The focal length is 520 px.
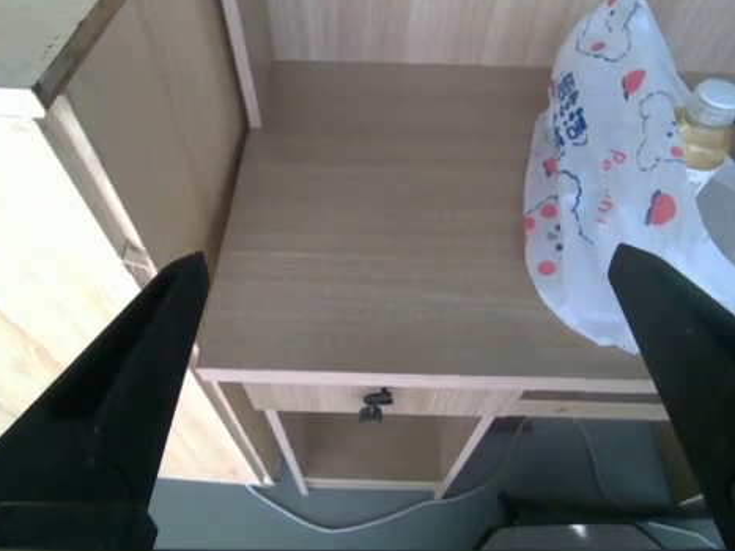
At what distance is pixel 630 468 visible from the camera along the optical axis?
112.4cm

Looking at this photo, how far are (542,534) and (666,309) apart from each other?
110.7 cm

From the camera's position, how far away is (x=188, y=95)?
484 millimetres

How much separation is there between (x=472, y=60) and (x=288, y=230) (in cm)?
38.2

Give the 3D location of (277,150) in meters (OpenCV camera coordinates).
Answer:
(-0.110, -0.150, 0.633)

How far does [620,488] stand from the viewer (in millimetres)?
1099

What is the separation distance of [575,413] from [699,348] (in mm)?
551

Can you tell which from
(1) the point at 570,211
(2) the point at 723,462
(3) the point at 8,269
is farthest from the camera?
(1) the point at 570,211

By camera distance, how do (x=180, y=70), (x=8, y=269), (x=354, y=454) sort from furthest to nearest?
(x=354, y=454)
(x=180, y=70)
(x=8, y=269)

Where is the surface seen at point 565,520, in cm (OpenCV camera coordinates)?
(40.0, 49.8, 105.9)

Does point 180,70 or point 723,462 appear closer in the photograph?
point 723,462

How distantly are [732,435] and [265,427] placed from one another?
0.887 meters

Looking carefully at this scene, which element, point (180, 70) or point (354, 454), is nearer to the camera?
point (180, 70)

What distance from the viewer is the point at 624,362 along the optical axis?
18.98 inches

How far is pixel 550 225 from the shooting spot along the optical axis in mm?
520

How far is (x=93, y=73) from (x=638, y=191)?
421 mm

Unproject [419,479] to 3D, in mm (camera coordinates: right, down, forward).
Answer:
(96, 389, 992)

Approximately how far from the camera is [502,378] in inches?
18.58

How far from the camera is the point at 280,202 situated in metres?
0.585

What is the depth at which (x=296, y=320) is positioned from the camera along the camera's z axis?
0.498 m

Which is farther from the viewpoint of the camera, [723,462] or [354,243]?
[354,243]

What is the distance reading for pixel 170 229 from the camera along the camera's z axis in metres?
0.468

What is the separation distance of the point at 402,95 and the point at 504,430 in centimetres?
78.8
